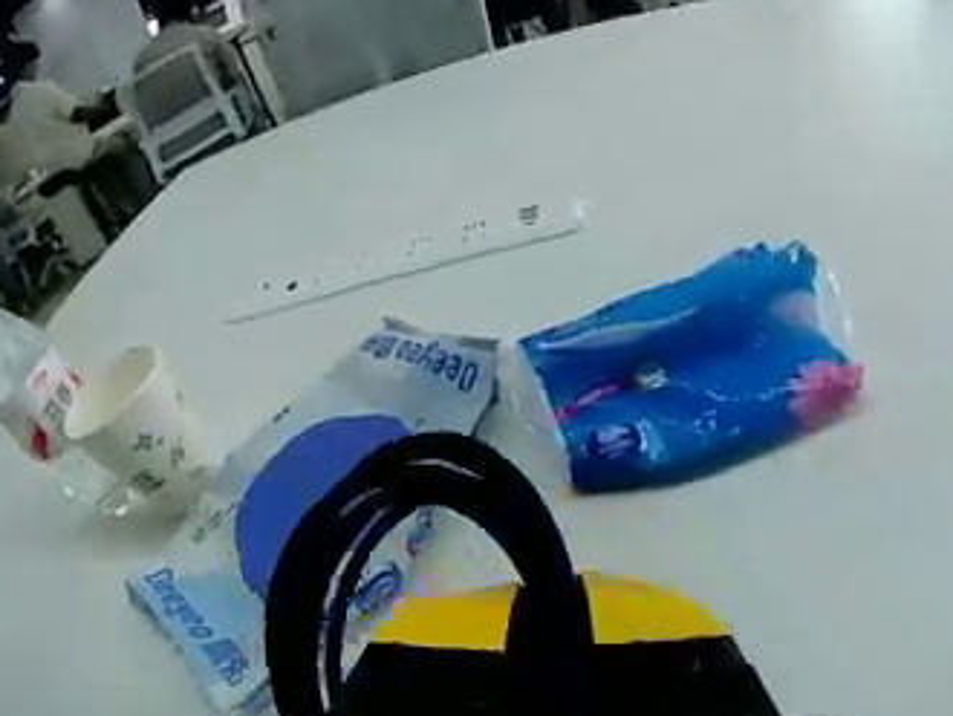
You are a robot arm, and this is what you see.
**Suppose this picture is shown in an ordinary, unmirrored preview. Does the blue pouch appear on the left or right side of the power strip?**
right

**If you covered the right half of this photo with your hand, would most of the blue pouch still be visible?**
no

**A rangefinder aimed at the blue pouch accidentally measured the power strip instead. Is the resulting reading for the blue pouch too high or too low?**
too high

